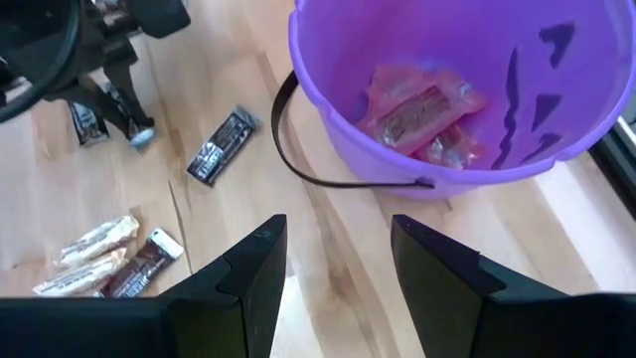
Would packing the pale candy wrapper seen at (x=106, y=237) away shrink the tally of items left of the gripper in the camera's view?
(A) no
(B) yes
B
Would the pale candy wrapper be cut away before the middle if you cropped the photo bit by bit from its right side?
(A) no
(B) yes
A
